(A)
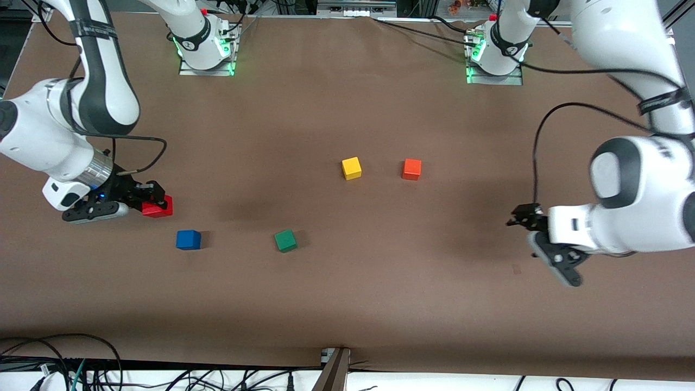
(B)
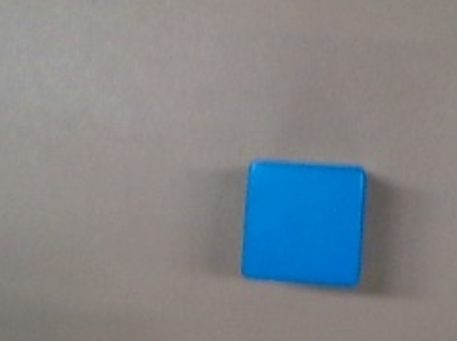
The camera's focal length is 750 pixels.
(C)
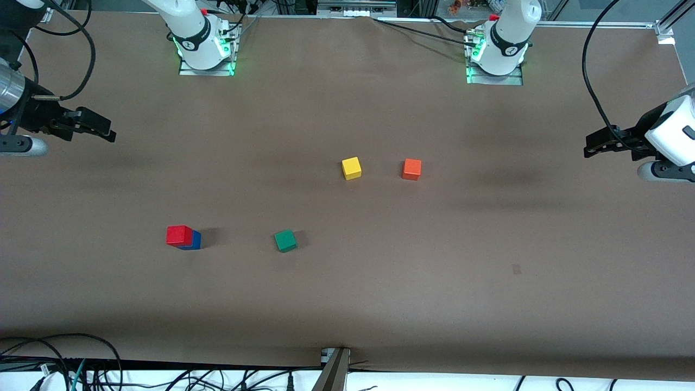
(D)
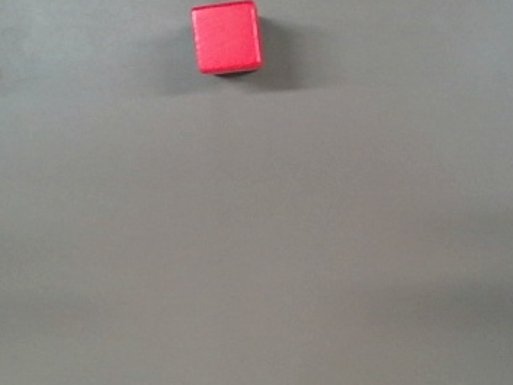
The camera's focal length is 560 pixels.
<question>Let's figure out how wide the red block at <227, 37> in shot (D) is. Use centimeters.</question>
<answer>The true width of the red block at <227, 37> in shot (D) is 5 cm.</answer>
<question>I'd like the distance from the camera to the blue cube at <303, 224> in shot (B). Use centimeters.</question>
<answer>The distance between the lens and the blue cube at <303, 224> in shot (B) is 30 cm.</answer>
